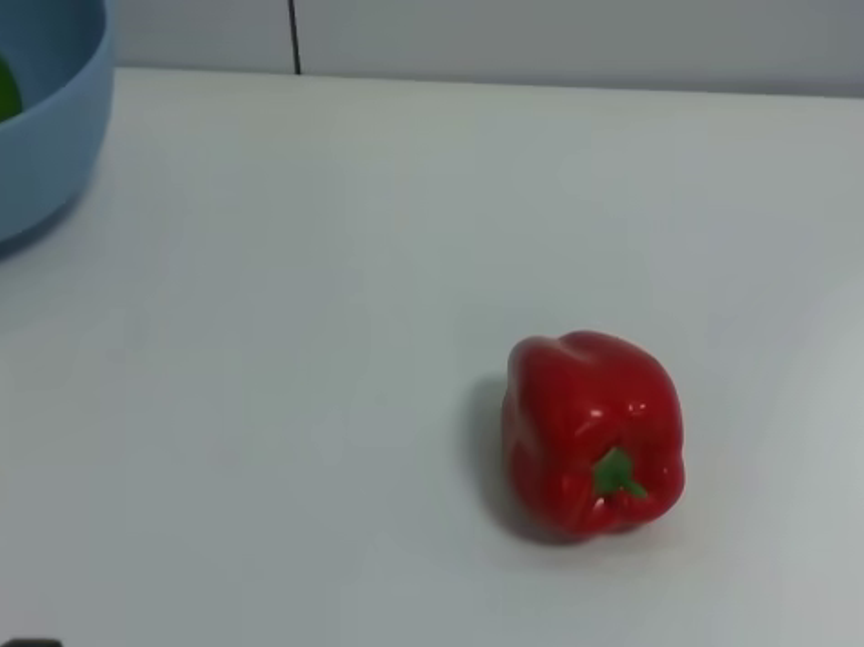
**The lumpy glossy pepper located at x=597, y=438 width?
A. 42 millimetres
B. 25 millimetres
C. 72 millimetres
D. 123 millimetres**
C

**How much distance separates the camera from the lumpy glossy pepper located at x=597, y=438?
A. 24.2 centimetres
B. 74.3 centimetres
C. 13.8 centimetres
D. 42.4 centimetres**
D

